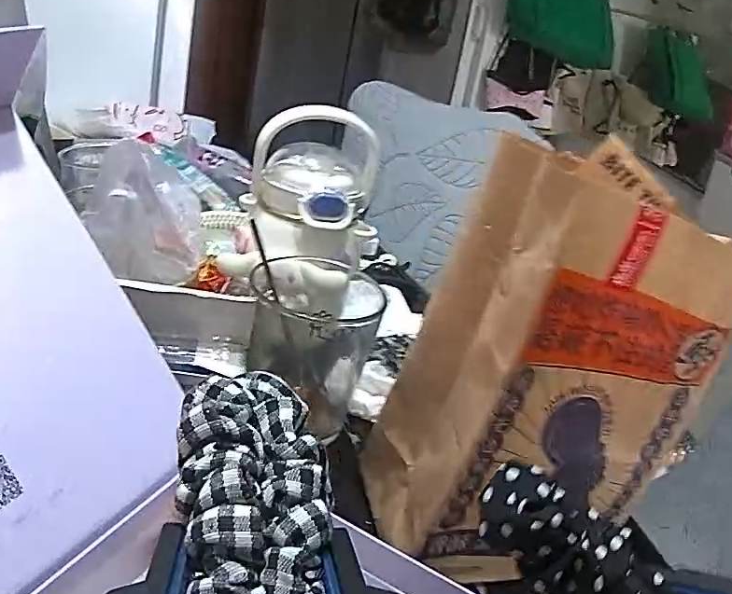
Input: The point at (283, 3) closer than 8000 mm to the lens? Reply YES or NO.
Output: YES.
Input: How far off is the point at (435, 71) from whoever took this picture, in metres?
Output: Roughly 2.030 m.
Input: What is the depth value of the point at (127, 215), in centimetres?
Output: Roughly 34.2 cm.
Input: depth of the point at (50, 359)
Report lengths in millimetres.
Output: Roughly 225 mm.
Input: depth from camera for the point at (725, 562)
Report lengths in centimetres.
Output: Roughly 65.8 cm.
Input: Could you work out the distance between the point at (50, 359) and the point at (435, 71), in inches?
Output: Roughly 80.6 in.
